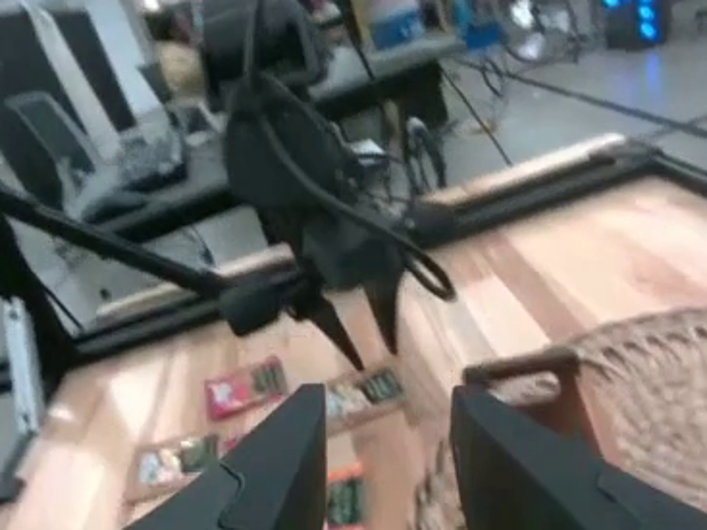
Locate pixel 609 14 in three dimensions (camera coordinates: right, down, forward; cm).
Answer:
(178.2, -174.1, 451.0)

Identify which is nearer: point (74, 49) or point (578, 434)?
point (578, 434)

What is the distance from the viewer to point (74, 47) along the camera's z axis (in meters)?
3.718

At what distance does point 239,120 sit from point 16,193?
1.351 feet

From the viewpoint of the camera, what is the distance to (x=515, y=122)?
3.809m

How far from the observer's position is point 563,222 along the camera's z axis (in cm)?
68.8

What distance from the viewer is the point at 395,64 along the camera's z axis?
3.523 ft

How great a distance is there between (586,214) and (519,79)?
4.240 metres

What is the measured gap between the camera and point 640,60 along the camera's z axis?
4246mm

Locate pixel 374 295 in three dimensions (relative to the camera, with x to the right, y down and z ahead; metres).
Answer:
(0.016, 0.024, 0.482)

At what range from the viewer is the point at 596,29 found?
4.611 m

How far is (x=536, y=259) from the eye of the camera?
0.635m

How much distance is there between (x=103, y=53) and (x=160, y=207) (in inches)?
128.16

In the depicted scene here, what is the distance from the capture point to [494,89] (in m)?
4.579

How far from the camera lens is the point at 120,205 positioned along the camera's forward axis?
3.477ft

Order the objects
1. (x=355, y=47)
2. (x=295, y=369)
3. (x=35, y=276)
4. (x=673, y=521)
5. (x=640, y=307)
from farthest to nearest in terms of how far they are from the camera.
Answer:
(x=355, y=47) > (x=35, y=276) > (x=295, y=369) > (x=640, y=307) > (x=673, y=521)

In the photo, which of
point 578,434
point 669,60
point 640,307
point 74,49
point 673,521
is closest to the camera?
point 673,521

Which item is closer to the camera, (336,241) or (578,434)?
(578,434)

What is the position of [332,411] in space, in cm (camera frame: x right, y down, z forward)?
(-1.8, 12.0, 50.6)

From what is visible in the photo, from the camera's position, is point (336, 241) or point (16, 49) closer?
point (336, 241)

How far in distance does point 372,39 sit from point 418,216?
709mm

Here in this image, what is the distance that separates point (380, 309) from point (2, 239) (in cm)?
44.1

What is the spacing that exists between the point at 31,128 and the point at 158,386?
8.929 ft
